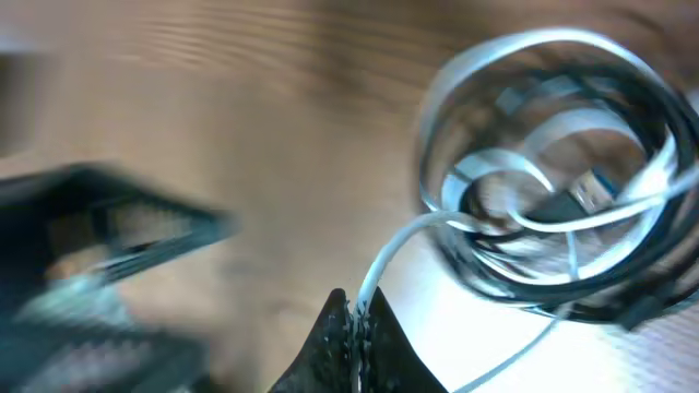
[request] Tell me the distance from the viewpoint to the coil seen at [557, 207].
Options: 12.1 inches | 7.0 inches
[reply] 7.0 inches
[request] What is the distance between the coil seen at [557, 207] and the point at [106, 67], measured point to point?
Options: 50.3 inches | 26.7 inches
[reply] 26.7 inches
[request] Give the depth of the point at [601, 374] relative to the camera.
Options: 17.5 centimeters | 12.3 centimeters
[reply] 17.5 centimeters
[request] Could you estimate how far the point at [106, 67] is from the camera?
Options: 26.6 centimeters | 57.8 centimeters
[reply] 57.8 centimeters
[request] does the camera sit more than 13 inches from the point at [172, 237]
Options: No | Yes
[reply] No
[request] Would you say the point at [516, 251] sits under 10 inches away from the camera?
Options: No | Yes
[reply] Yes
